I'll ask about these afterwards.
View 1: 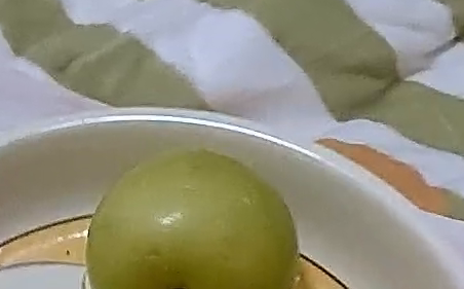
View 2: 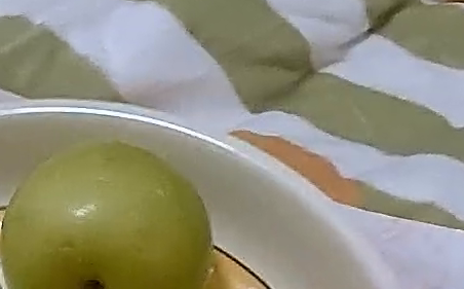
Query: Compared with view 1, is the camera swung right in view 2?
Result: yes
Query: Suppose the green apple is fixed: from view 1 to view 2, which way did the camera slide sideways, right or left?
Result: right
